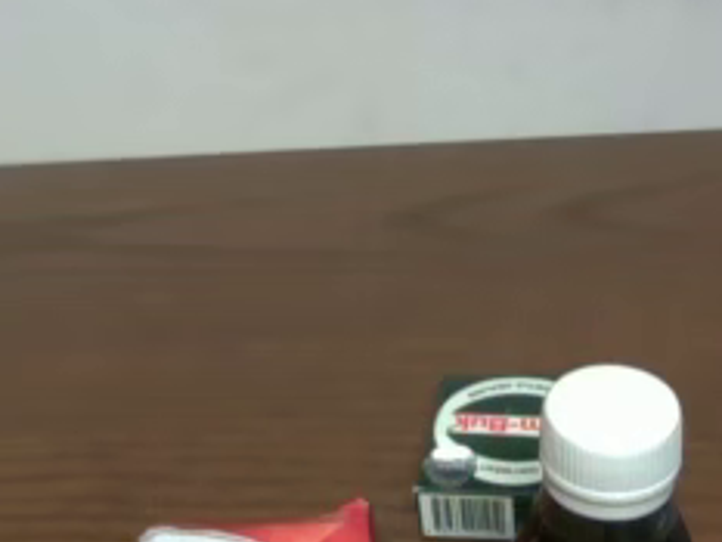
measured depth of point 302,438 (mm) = 388
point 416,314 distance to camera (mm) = 455
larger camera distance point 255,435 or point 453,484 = point 255,435
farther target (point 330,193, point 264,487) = point 330,193
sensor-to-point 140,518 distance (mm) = 357
